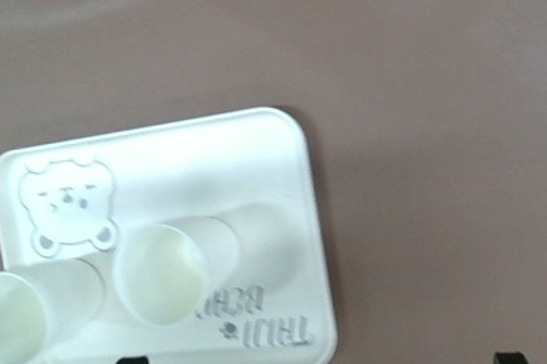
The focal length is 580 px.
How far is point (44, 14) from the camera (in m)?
0.52
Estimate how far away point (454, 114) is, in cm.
44.7
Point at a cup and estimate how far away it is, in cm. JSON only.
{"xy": [29, 307], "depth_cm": 45.7}
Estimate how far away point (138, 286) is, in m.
0.44
